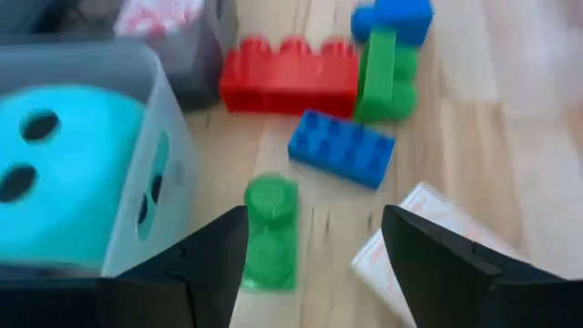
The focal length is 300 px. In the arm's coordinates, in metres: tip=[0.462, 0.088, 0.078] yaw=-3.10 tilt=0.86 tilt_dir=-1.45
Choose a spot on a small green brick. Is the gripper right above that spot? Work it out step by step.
Small green brick: at (269, 231)
Spot straight below the gripper: (324, 262)
Error right in the image ≈ -0.029 m
Error up in the image ≈ 0.013 m
Image right, in the arm's axes = (cos(yaw), sin(yaw)) = (cos(-3.10), sin(-3.10)) = (-0.999, -0.042)
Image up, in the arm's axes = (-sin(yaw), cos(yaw)) = (0.042, -0.999)
Move = error right * image right + error up * image up = -0.029 * (-0.999, -0.042) + 0.013 * (0.042, -0.999) = (0.030, -0.012) m
New position = tip + move = (0.462, 0.088) + (0.030, -0.012) = (0.492, 0.076) m
Distance to move = sqrt(0.030^2 + (-0.012)^2) = 0.032 m
Lined up (within 0.02 m)? 0.032 >= 0.02, so no
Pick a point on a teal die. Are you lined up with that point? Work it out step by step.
Teal die: at (63, 186)
Spot straight below the gripper: (324, 262)
Error right in the image ≈ -0.102 m
Error up in the image ≈ 0.014 m
Image right, in the arm's axes = (cos(yaw), sin(yaw)) = (cos(-3.10), sin(-3.10)) = (-0.999, -0.042)
Image up, in the arm's axes = (-sin(yaw), cos(yaw)) = (0.042, -0.999)
Move = error right * image right + error up * image up = -0.102 * (-0.999, -0.042) + 0.014 * (0.042, -0.999) = (0.102, -0.010) m
New position = tip + move = (0.462, 0.088) + (0.102, -0.010) = (0.564, 0.078) m
Distance to move = sqrt(0.102^2 + (-0.010)^2) = 0.102 m
Lined up (within 0.02 m)? 0.102 >= 0.02, so no
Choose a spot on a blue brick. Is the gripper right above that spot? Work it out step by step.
Blue brick: at (342, 145)
Spot straight below the gripper: (324, 262)
Error right in the image ≈ 0.016 m
Error up in the image ≈ 0.069 m
Image right, in the arm's axes = (cos(yaw), sin(yaw)) = (cos(-3.10), sin(-3.10)) = (-0.999, -0.042)
Image up, in the arm's axes = (-sin(yaw), cos(yaw)) = (0.042, -0.999)
Move = error right * image right + error up * image up = 0.016 * (-0.999, -0.042) + 0.069 * (0.042, -0.999) = (-0.013, -0.070) m
New position = tip + move = (0.462, 0.088) + (-0.013, -0.070) = (0.449, 0.018) m
Distance to move = sqrt((-0.013)^2 + (-0.070)^2) = 0.071 m
Lined up (within 0.02 m)? 0.071 >= 0.02, so no
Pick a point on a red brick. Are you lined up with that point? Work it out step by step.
Red brick: at (291, 75)
Spot straight below the gripper: (324, 262)
Error right in the image ≈ -0.016 m
Error up in the image ≈ 0.120 m
Image right, in the arm's axes = (cos(yaw), sin(yaw)) = (cos(-3.10), sin(-3.10)) = (-0.999, -0.042)
Image up, in the arm's axes = (-sin(yaw), cos(yaw)) = (0.042, -0.999)
Move = error right * image right + error up * image up = -0.016 * (-0.999, -0.042) + 0.120 * (0.042, -0.999) = (0.021, -0.119) m
New position = tip + move = (0.462, 0.088) + (0.021, -0.119) = (0.483, -0.031) m
Distance to move = sqrt(0.021^2 + (-0.119)^2) = 0.121 m
Lined up (within 0.02 m)? 0.121 >= 0.02, so no
